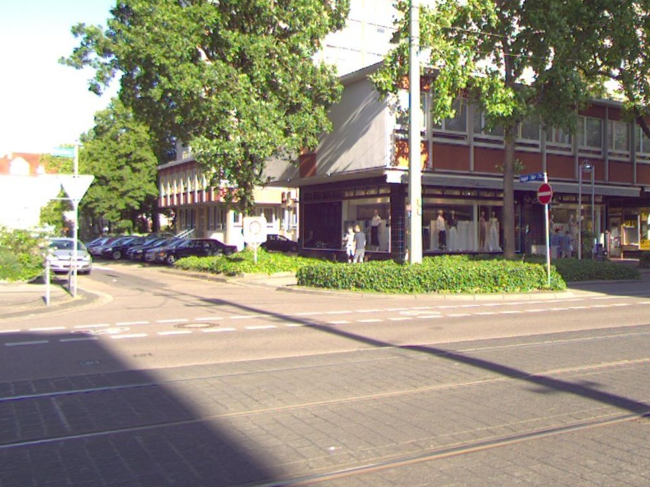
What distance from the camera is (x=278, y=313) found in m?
14.3

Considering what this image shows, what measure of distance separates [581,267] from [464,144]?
339 inches

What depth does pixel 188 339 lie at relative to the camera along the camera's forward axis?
10.9m

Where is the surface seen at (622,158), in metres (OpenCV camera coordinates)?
(15.51, -4.23, 34.25)

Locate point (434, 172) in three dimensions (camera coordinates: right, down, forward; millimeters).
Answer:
(4669, -2921, 28530)

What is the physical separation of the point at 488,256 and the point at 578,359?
14.9 metres

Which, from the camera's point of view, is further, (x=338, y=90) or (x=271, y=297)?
(x=338, y=90)

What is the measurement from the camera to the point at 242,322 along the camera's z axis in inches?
512

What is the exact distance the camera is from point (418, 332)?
11.4 meters

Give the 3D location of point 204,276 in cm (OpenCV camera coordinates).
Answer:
(-470, 126, 2732)

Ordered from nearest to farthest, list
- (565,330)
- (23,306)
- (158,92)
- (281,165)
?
(565,330)
(23,306)
(158,92)
(281,165)

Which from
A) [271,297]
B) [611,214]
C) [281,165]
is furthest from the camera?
[611,214]

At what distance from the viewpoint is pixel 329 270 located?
2071 centimetres

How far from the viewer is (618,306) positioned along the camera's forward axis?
14497mm

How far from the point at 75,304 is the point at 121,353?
22.2ft

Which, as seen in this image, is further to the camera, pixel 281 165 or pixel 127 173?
pixel 127 173

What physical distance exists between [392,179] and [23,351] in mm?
21190

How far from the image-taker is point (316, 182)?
35.9 meters

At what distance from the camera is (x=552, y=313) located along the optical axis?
13400 millimetres

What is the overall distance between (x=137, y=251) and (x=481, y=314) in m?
32.8

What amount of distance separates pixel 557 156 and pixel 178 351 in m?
26.2

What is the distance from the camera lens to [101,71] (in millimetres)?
29667

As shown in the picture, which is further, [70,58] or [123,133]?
[123,133]
